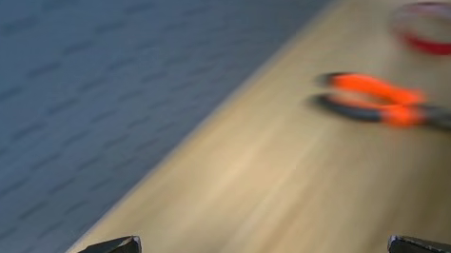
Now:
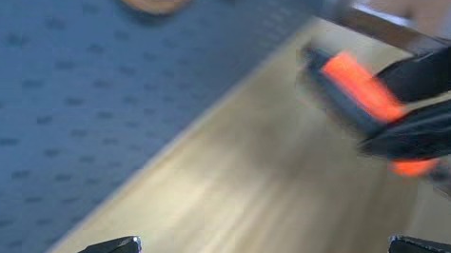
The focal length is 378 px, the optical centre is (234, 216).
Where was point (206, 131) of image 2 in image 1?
[260, 91]
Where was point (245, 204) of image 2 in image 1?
[299, 165]
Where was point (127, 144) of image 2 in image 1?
[176, 107]
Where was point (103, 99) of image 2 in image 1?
[146, 62]
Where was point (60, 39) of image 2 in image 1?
[96, 2]
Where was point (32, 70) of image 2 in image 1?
[72, 36]
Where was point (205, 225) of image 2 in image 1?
[256, 188]
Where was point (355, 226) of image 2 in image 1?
[421, 186]
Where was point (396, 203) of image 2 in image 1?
out of view
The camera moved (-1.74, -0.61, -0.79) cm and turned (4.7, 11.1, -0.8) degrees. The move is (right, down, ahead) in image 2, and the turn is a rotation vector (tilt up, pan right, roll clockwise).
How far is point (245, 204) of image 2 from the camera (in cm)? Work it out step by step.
In image 1: (299, 165)
Lens distortion: small
With the camera's turn undone = (299, 165) rotated by (-4.7, -11.1, 0.8) degrees = (225, 197)
Shift in x = 225 − 245 = -20 px
Pixels from centre = 225 − 234 = -9 px
Depth = (focal length × move right − pixels from centre × move ahead) / shift = (378 × (-1.74) − (-9) × (-0.79)) / (-20) = (-657.72 − 7.11) / (-20) = -664.83 / (-20) = 33.2 cm
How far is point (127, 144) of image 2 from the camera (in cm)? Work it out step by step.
In image 1: (176, 107)
Lens distortion: small
With the camera's turn undone = (176, 107) rotated by (-4.7, -11.1, 0.8) degrees = (101, 134)
Shift in x = 101 − 127 = -26 px
Pixels from centre = 101 − 234 = -133 px
Depth = (focal length × move right − pixels from centre × move ahead) / shift = (378 × (-1.74) − (-133) × (-0.79)) / (-26) = (-657.72 − 105.07) / (-26) = -762.79 / (-26) = 29.3 cm
